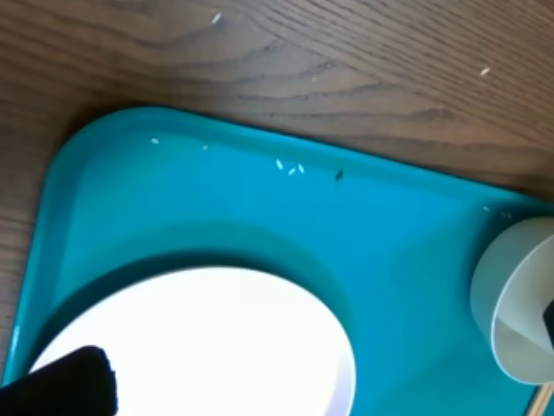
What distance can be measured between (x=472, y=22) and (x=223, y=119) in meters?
0.155

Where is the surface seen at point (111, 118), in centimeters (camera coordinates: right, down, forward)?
(-7.6, -4.2, 26.6)

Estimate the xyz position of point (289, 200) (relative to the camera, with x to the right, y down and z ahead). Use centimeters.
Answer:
(0.8, -0.4, 30.8)

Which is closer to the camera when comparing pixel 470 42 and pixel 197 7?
pixel 197 7

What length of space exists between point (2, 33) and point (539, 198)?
32.1 centimetres

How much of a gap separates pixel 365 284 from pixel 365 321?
27 mm

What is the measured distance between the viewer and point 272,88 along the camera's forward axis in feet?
0.938

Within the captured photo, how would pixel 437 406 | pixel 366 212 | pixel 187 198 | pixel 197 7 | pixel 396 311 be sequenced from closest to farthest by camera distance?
pixel 197 7
pixel 187 198
pixel 366 212
pixel 396 311
pixel 437 406

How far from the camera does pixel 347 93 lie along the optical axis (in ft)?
0.969

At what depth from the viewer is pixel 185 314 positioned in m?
0.308

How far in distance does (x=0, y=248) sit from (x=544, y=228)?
0.306 metres

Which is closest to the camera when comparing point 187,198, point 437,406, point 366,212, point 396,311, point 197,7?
point 197,7

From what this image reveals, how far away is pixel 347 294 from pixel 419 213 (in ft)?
0.225

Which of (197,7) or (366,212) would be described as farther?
(366,212)

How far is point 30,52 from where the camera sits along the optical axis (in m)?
0.258

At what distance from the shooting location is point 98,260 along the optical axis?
294mm

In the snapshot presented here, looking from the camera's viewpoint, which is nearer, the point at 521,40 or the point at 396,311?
the point at 521,40

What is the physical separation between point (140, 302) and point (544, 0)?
0.292 metres

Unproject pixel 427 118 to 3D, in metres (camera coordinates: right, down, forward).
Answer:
(0.091, -0.054, 0.312)

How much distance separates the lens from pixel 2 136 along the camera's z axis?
268 mm

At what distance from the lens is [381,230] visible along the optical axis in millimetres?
328

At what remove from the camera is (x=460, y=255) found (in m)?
0.350

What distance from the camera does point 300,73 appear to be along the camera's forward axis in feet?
0.939
